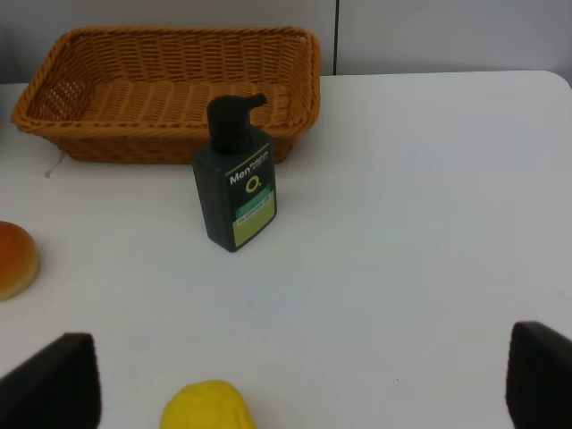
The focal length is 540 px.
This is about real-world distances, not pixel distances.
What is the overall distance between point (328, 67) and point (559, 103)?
274mm

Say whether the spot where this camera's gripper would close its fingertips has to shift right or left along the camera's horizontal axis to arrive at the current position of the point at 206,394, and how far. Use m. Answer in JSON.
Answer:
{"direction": "left", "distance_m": 0.054}

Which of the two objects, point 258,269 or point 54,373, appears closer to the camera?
point 54,373

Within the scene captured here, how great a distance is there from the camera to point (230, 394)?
1.138ft

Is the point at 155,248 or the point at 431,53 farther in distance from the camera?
the point at 431,53

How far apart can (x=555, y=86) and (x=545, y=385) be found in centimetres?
61.4

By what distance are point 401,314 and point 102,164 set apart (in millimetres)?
353

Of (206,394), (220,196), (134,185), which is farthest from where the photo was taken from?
(134,185)

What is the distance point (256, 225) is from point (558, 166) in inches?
12.12

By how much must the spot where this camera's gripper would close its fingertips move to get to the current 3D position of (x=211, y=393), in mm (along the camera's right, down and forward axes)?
(-51, 81, 225)

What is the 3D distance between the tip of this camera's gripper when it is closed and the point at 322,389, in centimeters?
30.3

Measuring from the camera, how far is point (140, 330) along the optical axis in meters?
0.449

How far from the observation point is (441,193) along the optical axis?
1.736 feet

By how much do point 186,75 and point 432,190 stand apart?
0.333m

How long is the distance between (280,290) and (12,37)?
1.651 ft

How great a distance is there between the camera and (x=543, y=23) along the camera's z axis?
2.056 feet

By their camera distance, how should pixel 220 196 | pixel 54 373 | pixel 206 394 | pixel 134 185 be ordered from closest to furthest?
1. pixel 54 373
2. pixel 206 394
3. pixel 220 196
4. pixel 134 185

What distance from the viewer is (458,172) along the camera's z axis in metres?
0.547

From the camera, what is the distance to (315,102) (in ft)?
1.705

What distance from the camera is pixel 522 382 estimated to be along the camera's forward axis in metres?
0.112

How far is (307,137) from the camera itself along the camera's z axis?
595 mm

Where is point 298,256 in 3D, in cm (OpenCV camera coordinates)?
(1.3, 3.5, 48.8)

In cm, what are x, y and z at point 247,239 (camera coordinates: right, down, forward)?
(-3.4, 2.0, 49.7)

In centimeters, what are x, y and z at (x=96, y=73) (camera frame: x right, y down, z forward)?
(-23.0, -17.7, 66.5)

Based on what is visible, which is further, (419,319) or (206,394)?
(419,319)

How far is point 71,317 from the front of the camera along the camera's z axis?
0.461 m

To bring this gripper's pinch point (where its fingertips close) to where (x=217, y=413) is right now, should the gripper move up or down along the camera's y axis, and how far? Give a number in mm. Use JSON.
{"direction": "down", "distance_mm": 89}
